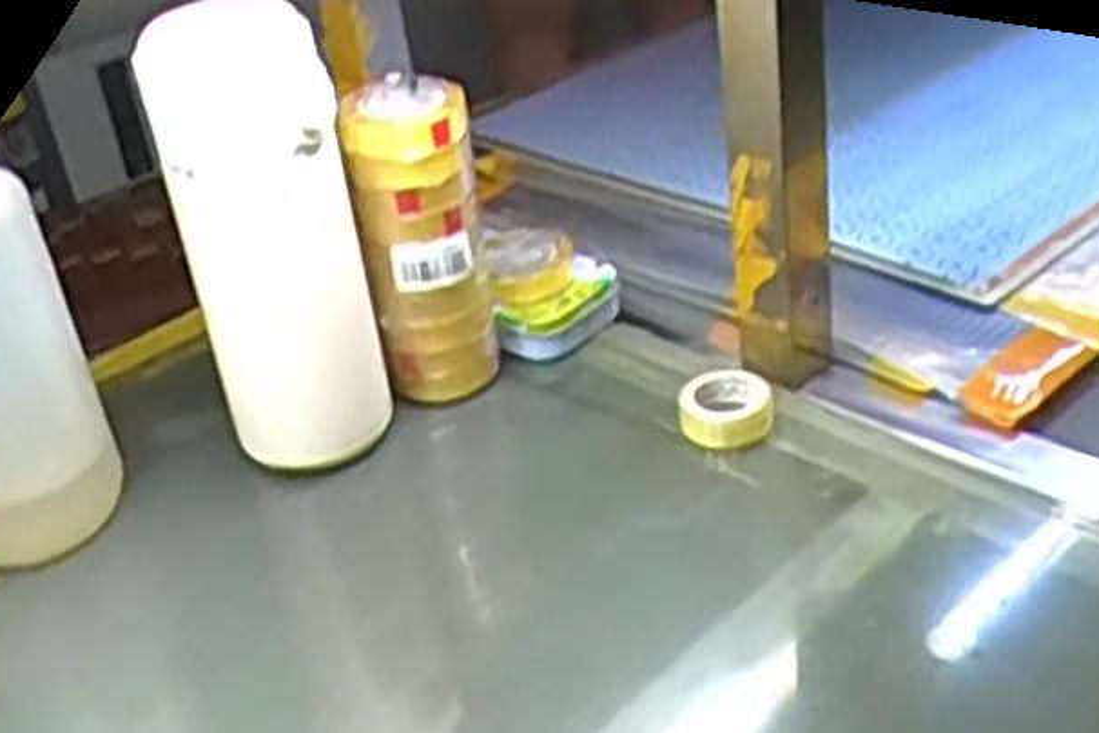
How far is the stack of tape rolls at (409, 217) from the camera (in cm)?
59.1
